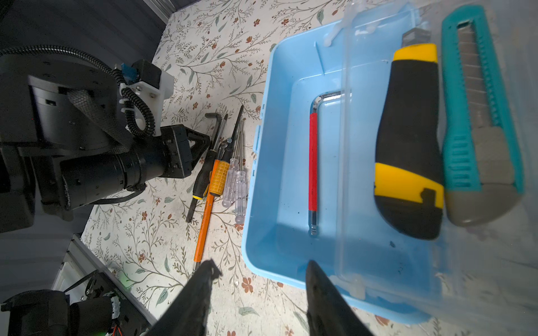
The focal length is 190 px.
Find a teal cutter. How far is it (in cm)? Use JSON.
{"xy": [480, 116], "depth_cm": 12.4}
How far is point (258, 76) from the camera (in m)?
0.357
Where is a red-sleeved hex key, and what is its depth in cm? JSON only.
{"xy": [312, 160], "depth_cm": 24.7}
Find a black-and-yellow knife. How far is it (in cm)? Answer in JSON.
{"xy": [408, 139], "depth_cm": 13.4}
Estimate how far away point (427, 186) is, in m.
0.122
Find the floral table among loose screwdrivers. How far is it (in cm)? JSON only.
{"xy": [235, 186], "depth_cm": 29.8}
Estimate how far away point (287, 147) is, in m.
0.281
